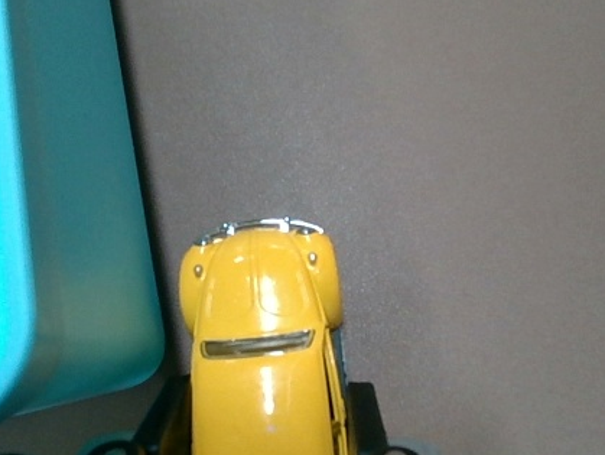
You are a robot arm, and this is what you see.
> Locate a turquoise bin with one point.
x=70, y=156
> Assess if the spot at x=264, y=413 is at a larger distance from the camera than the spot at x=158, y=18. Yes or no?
no
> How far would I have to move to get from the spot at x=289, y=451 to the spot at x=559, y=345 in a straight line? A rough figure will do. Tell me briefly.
Straight line: 4 inches.
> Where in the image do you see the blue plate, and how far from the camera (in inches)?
I don't see the blue plate anywhere in the frame.
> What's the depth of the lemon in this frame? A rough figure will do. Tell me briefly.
I can't tell, because I don't see any lemon.
